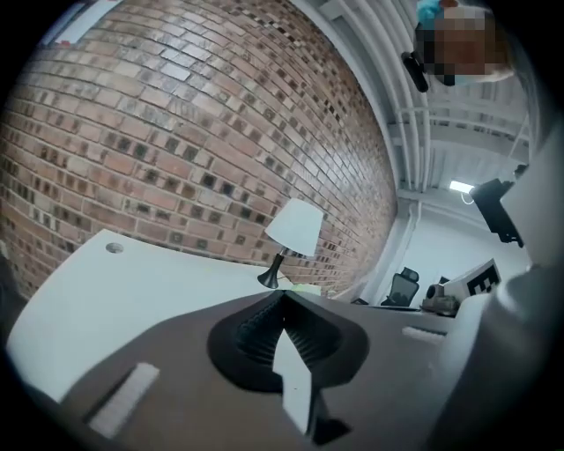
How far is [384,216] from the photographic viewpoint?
6.097 feet

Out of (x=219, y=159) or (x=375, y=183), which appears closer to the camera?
(x=219, y=159)

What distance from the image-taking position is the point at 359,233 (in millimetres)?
1331

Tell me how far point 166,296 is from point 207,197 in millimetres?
342

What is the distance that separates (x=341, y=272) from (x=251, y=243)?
3.958ft

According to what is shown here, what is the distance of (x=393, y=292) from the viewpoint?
5.254 feet

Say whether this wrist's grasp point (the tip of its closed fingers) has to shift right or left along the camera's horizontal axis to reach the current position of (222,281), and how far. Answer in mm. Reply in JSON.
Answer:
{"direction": "left", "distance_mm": 200}

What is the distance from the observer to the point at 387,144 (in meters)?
1.251

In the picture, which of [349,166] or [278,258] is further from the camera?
[349,166]

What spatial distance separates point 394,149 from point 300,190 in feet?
6.582

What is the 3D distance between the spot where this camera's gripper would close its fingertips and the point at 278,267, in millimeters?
438

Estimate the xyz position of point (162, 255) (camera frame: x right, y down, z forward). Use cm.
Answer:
(-38.6, 10.4, 34.9)

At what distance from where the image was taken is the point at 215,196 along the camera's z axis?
18.17 inches

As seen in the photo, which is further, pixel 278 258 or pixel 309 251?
pixel 278 258

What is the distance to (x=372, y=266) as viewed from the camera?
2.352 metres

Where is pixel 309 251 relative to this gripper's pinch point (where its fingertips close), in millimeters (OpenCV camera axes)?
(97, 42, 348)

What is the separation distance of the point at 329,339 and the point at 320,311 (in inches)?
0.65

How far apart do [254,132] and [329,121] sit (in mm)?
504

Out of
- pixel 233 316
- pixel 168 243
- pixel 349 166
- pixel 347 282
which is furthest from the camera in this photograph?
pixel 347 282

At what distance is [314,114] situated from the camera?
22.78 inches

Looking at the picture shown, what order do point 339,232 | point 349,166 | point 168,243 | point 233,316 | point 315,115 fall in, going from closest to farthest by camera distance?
1. point 233,316
2. point 168,243
3. point 315,115
4. point 349,166
5. point 339,232

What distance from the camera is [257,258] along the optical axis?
2.153ft

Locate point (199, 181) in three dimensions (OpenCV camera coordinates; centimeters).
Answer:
(-28.1, -14.9, 41.4)

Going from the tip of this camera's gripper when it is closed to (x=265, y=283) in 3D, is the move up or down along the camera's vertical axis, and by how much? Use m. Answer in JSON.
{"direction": "down", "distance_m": 0.182}

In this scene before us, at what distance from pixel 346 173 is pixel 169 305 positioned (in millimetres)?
1136

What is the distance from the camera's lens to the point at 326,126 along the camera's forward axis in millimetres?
650

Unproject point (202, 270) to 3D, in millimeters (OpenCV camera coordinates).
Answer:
(-263, 158, 401)
